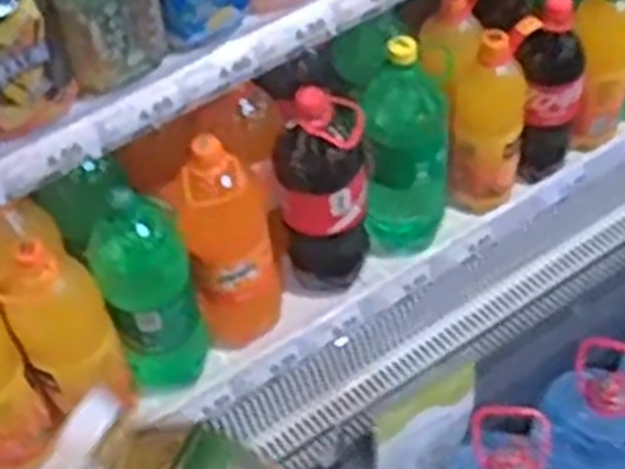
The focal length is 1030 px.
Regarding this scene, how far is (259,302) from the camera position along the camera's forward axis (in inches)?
47.33

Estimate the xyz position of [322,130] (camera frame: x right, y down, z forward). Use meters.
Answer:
(0.011, -0.109, 1.075)

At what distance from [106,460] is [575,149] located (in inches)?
39.82

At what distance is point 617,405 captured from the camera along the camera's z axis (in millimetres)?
1220

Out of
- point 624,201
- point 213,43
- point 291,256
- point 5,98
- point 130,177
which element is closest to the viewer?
point 5,98

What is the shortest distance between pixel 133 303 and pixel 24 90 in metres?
0.268

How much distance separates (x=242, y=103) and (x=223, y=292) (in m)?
0.214

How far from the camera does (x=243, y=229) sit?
111.8cm

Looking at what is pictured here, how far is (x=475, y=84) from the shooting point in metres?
1.225

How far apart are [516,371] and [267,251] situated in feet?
1.564

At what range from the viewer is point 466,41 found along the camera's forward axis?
1.218m

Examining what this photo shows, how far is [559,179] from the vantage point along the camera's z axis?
4.456ft

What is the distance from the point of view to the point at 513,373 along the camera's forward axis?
1.455 m

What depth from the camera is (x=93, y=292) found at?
1.051 m

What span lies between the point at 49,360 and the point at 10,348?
0.045m

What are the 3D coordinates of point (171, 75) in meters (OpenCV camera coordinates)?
(-0.135, -0.152, 0.977)

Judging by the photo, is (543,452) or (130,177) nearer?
(130,177)

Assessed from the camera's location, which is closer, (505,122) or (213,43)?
(213,43)

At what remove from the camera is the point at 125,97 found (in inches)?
38.18

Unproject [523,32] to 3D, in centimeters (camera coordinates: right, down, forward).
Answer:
(24.0, -23.0, 117.3)

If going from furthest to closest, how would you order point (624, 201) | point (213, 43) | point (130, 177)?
point (624, 201)
point (130, 177)
point (213, 43)

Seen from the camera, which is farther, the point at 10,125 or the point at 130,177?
the point at 130,177

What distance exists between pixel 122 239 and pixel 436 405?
42.9cm
